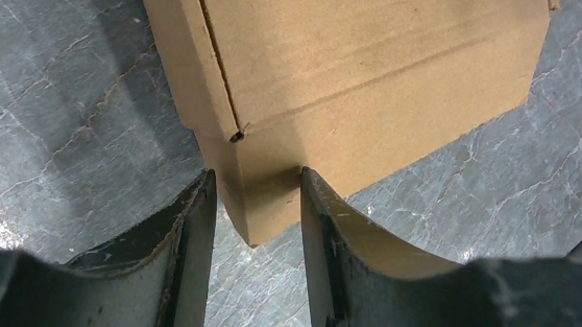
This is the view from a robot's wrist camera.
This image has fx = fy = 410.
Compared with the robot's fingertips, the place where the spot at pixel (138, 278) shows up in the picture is lower.
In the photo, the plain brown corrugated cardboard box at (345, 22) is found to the right of the gripper.
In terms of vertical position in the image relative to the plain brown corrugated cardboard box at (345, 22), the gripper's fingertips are further down.
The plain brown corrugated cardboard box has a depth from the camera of 13.5 cm.
